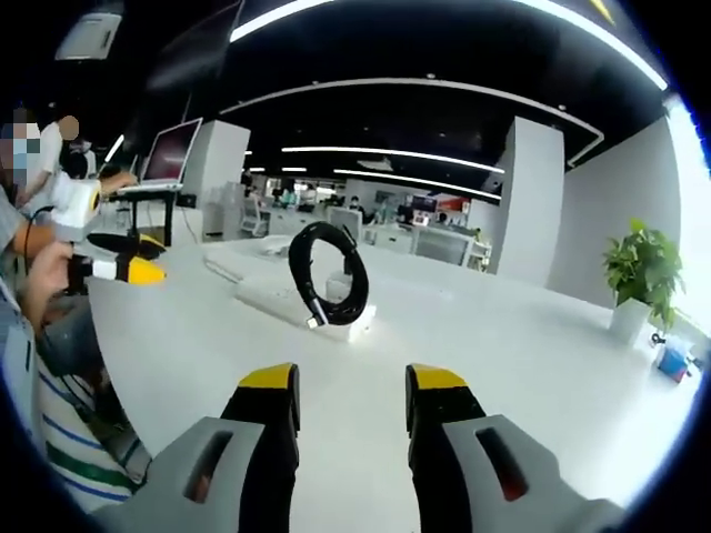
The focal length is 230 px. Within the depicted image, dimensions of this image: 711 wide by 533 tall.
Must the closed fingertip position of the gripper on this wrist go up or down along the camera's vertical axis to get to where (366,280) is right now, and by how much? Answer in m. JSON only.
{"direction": "up", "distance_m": 0.039}

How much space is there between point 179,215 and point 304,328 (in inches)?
81.84

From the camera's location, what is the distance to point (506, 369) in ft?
0.844

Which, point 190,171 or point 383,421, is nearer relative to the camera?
point 383,421

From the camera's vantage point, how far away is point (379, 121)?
3536 millimetres

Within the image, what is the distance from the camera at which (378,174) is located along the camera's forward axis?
508.4cm

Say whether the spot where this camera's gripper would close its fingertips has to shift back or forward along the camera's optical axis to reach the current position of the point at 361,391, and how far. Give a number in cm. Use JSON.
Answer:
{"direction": "forward", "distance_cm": 6.9}

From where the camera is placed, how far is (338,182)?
17.248ft

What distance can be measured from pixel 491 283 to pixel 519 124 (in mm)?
2900

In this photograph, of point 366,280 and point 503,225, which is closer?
point 366,280

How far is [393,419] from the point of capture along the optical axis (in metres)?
0.164

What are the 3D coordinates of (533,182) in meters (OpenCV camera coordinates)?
(2.366, -1.087, 2.267)

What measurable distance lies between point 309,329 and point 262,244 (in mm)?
459

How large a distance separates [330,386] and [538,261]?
3322 mm

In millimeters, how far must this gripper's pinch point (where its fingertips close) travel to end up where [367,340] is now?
180

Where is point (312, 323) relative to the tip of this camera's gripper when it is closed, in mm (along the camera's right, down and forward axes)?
(-45, -6, 65)

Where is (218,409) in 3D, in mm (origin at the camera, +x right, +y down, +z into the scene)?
(-101, 108, 130)

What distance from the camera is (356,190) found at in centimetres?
526.4

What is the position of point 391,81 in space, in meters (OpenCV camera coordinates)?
(0.473, -2.270, 2.219)

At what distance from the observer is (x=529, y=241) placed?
2430 mm

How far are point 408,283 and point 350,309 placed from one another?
0.432m

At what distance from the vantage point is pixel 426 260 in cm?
107.7

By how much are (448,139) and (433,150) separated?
0.586m

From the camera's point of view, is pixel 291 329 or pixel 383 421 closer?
pixel 383 421

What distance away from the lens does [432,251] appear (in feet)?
5.546

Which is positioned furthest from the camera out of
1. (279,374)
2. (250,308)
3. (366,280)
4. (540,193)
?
(540,193)

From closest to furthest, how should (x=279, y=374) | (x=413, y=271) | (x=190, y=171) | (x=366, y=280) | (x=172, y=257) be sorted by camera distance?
(x=279, y=374) → (x=366, y=280) → (x=172, y=257) → (x=413, y=271) → (x=190, y=171)
